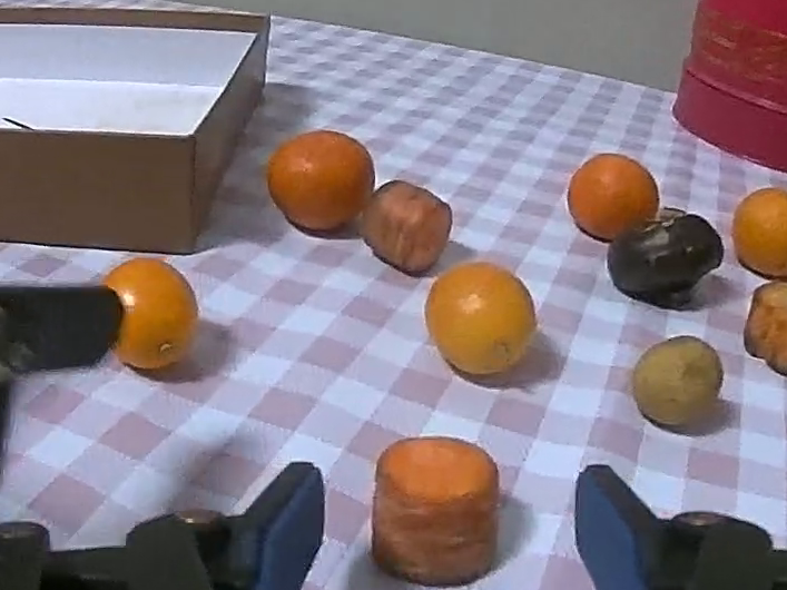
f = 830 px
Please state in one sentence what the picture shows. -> The picture shows a robotic gripper's view of a table with a checkered cloth, on which assorted produce is scattered near an open box.
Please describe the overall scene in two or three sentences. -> Several orange, round fruits, some cut orange chunks resembling carrot, a dark rounded item and a small brownish round item are spread over a checkered tablecloth. An open cardboard box with a white interior stands at the upper left, and part of a red container is visible at the upper right. Dark gripper parts with blue inner surfaces appear along the bottom edge.
Please work out how wide the carrot chunk at pixel (438, 508) is. -> about 0.028m
Camera distance of the carrot chunk at pixel (438, 508)? -> about 0.164m
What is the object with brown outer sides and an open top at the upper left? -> An open cardboard box
